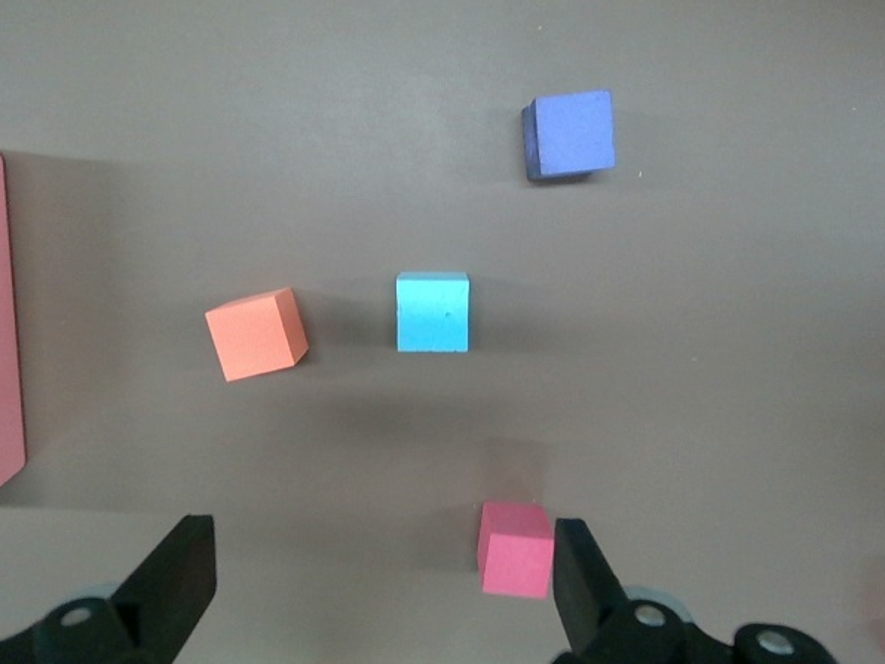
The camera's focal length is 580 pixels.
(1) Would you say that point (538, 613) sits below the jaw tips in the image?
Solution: Yes.
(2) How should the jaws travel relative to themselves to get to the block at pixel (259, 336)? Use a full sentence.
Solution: My fingers reach the block at pixel (259, 336) once I move 4.9 in left, 0.7 in up and 12.0 in forward.
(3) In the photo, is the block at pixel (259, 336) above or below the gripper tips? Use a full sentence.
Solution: In the photo, the block at pixel (259, 336) is above the gripper tips.
